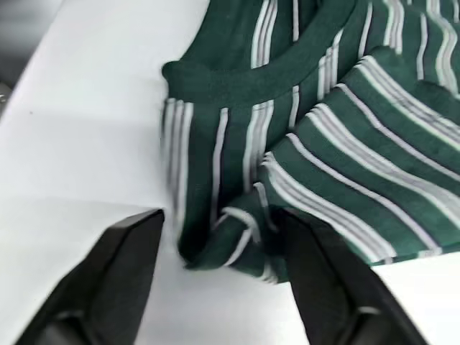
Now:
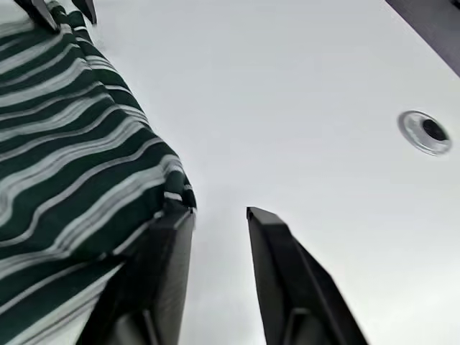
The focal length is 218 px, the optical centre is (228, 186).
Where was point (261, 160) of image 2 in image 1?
out of view
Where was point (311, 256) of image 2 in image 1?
on the gripper
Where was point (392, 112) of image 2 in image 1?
out of view
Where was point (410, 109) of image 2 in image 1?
out of view
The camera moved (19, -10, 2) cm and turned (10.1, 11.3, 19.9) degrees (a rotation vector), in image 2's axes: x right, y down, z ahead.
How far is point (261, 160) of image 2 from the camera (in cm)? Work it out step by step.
Same point in image 1: out of view, so can't triangulate
Depth ≈ 18.5 cm
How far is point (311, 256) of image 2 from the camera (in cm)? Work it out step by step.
Same point in image 1: it moves with the camera, so can't triangulate
Depth ≈ 6.5 cm
